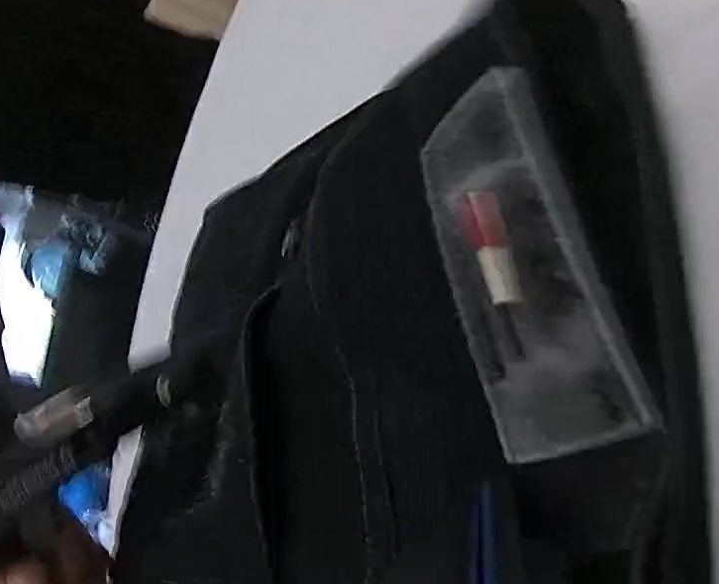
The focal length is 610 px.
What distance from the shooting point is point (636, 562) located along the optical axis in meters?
0.099

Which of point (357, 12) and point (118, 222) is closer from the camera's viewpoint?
point (357, 12)

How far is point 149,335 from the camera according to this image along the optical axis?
0.491 meters

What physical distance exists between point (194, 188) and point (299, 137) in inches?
7.77

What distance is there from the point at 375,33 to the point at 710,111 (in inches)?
8.88

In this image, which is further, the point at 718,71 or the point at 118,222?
the point at 118,222

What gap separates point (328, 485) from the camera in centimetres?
18.5

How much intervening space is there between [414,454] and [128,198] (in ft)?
4.685

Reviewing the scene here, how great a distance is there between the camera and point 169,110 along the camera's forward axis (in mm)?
1412

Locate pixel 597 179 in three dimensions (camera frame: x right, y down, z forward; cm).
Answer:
(5.4, -2.7, 13.2)

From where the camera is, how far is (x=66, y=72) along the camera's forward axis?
1265 millimetres

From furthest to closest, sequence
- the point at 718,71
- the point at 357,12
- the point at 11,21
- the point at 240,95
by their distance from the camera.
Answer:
1. the point at 11,21
2. the point at 240,95
3. the point at 357,12
4. the point at 718,71

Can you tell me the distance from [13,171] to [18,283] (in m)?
1.462

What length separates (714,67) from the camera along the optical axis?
13.6 centimetres

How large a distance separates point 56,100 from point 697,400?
148.1cm

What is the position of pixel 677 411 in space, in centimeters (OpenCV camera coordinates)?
(6.1, 2.3, 10.5)

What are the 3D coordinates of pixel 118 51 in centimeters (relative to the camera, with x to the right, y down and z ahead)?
(-60.2, -57.5, 132.0)

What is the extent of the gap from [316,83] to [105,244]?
4.887ft

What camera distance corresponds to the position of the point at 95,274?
1620 millimetres

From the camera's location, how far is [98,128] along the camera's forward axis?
1332 millimetres

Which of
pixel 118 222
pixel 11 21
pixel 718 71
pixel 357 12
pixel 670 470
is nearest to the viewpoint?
pixel 670 470

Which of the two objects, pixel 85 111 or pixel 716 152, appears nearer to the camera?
pixel 716 152

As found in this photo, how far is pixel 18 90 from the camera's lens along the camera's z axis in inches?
48.00
